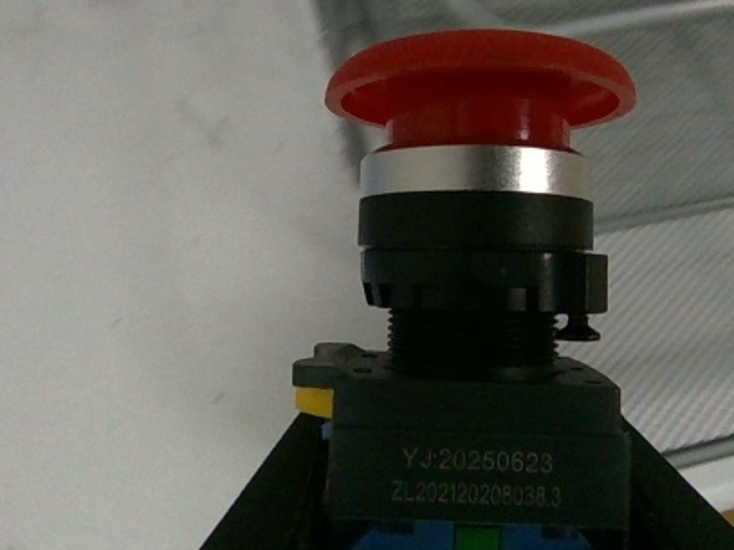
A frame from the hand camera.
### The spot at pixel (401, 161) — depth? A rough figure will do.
That's 8 cm.

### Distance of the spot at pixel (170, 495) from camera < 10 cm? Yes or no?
No

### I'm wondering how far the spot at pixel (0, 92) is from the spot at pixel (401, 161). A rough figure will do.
I'd say 37 cm.

